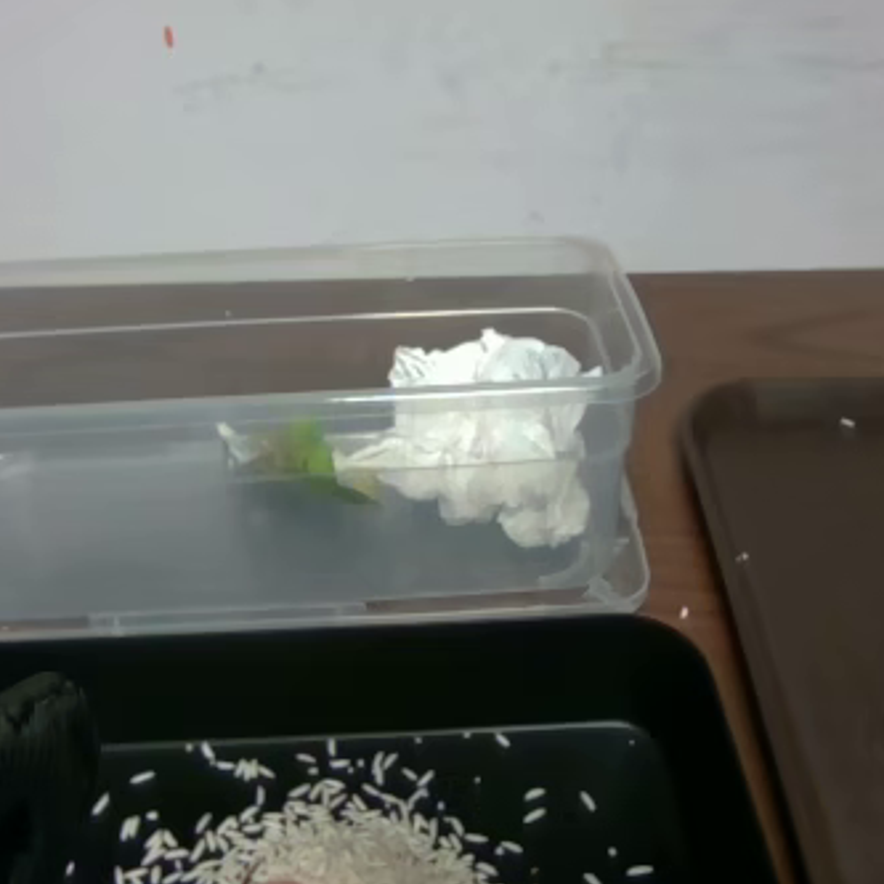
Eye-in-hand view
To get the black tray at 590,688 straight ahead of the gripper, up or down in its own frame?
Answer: Down.
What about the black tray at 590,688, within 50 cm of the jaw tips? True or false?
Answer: True.
